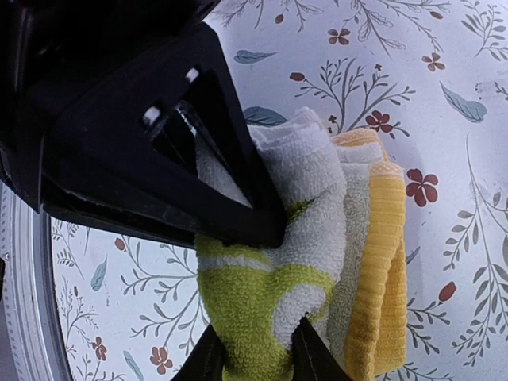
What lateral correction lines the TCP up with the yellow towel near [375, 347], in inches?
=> Right by 1.6 in.
